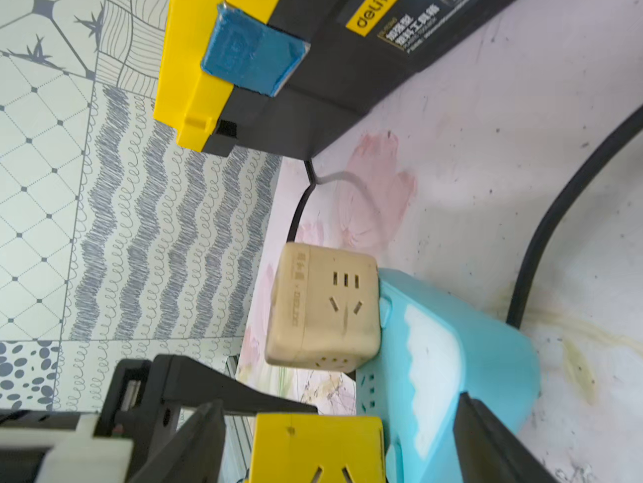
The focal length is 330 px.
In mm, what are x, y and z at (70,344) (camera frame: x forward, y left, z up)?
(520, 373, -142)

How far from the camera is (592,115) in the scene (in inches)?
6.16

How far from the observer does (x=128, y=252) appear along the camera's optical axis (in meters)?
0.52

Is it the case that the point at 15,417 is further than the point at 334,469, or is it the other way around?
the point at 15,417

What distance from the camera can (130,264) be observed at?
0.52m

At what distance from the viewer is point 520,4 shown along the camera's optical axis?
0.19 meters

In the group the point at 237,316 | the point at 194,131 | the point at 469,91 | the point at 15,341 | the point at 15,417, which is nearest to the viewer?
the point at 15,417

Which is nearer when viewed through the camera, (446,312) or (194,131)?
(446,312)

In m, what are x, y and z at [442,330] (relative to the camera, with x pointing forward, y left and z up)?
(0.127, -0.046, -0.031)

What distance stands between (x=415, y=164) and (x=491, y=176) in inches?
2.74

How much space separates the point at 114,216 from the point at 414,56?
17.91 inches

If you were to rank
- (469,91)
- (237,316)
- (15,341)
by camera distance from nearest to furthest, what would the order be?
(469,91), (15,341), (237,316)

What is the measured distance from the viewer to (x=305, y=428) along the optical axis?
15.2 centimetres

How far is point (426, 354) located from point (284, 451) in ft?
0.24

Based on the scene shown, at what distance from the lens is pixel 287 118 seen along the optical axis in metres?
0.32

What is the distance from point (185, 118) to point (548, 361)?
321 millimetres

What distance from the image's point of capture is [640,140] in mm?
139

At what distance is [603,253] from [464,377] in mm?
96

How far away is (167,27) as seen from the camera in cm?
22.0

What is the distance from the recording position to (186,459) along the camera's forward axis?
2.97 inches

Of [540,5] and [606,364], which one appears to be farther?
[540,5]

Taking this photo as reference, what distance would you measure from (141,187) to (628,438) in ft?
1.81

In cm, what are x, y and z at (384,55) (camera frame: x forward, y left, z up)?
(24.0, -4.7, 12.8)
